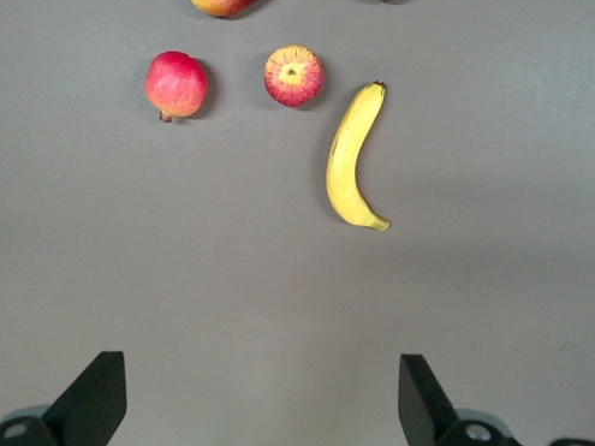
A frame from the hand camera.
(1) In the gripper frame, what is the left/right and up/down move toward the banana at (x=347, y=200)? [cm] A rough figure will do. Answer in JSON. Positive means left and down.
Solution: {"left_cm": -8, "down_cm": -3}
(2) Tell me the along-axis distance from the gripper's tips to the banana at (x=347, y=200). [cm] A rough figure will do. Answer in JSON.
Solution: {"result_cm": 44}
